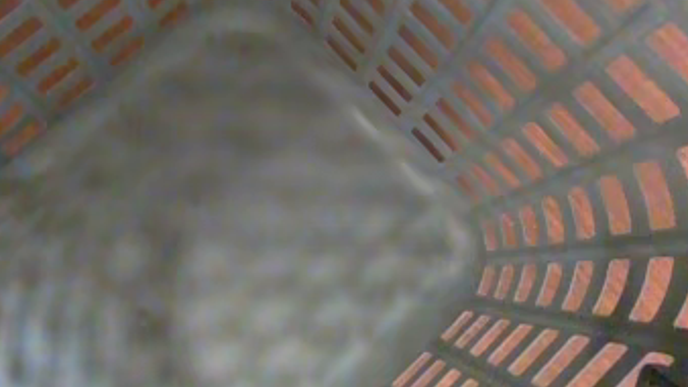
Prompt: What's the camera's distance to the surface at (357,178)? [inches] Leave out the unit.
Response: 15.4

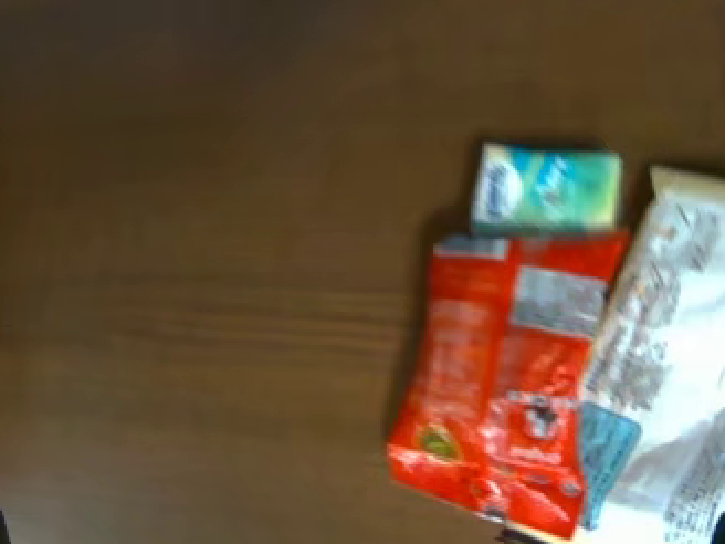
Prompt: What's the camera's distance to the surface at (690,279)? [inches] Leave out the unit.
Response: 14.1

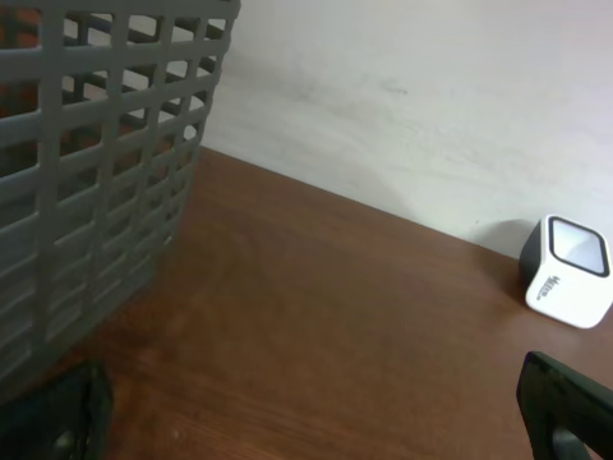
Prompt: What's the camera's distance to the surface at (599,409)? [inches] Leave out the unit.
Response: 2.7

